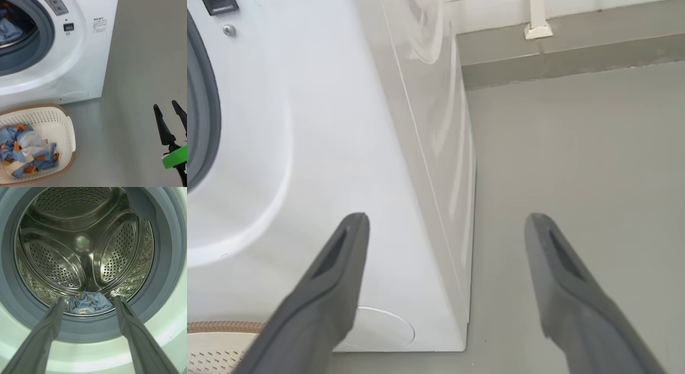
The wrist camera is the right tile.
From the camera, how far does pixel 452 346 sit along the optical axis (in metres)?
0.474

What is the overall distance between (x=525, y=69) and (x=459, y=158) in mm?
505

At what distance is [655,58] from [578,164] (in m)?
0.420

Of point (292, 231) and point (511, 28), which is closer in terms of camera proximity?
point (292, 231)

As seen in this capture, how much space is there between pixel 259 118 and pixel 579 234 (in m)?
0.485

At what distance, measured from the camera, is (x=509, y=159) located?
771 mm

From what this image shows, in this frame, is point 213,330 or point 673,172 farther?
point 673,172

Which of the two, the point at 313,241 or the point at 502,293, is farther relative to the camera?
the point at 502,293

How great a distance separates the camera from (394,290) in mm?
405

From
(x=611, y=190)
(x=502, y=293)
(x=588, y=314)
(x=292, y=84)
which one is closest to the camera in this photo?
(x=588, y=314)

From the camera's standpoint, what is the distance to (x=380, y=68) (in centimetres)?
25.1

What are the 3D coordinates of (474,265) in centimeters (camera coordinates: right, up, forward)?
(5.7, -11.5, 59.5)

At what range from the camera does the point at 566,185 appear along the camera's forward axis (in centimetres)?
69.1

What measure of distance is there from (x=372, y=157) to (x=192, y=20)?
0.498 feet

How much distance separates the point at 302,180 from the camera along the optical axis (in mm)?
316

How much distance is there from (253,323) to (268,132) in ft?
0.812

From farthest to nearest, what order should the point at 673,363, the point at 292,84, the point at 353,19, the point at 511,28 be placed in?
the point at 511,28 > the point at 673,363 > the point at 292,84 > the point at 353,19

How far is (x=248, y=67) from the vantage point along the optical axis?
27.1 centimetres

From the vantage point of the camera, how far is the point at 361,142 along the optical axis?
0.284 meters

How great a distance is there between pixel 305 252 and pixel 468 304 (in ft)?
0.768

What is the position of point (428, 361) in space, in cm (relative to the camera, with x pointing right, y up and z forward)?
(-1.0, -21.6, 50.5)

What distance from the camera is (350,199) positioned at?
1.064 ft

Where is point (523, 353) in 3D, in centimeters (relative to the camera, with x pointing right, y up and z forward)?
(10.5, -20.1, 49.0)
